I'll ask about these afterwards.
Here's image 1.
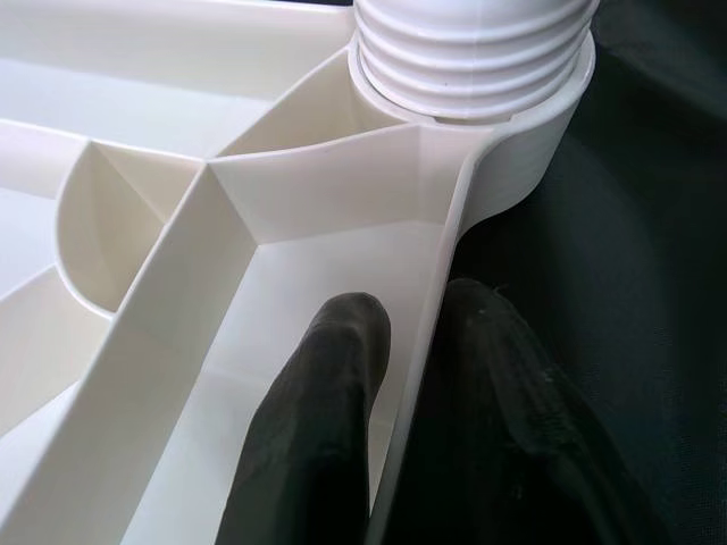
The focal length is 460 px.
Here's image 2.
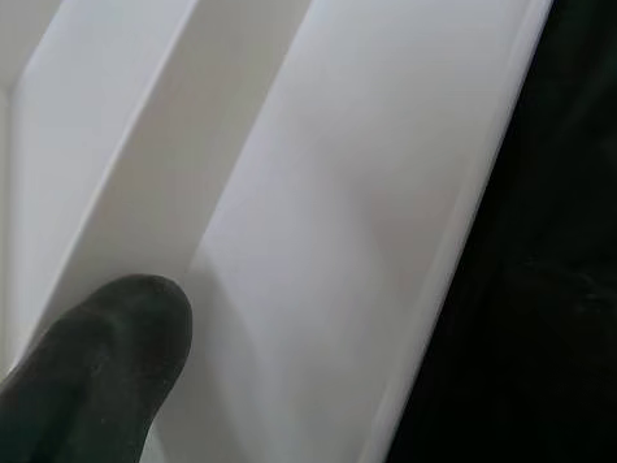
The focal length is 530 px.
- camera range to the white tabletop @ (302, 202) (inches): 4.6
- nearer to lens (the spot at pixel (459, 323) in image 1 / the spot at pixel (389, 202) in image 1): spot at pixel (459, 323) in image 1
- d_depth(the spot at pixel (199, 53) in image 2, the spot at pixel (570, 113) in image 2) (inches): 0.9
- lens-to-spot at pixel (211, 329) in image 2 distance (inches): 4.4
